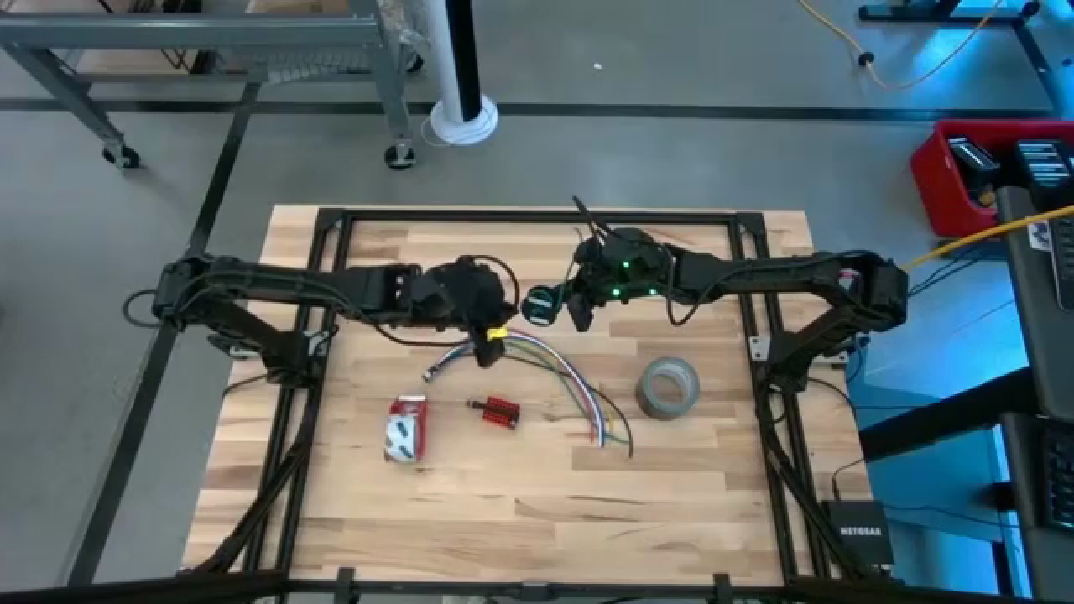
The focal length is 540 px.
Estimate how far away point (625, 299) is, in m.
0.877
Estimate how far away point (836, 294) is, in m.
0.693
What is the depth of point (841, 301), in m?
0.693
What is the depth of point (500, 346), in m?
0.793
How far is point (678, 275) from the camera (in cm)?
80.6
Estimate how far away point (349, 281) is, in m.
0.712
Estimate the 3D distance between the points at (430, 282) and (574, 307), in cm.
24.6
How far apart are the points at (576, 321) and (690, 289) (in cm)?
18.1
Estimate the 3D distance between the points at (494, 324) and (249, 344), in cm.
38.9
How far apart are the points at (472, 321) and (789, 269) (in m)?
0.454
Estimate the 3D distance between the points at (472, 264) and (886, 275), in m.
0.557
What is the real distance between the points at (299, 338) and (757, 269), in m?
0.746
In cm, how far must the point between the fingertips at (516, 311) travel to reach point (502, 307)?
2.9
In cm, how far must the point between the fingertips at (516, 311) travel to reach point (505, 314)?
4.0
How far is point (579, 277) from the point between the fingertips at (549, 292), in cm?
6.6
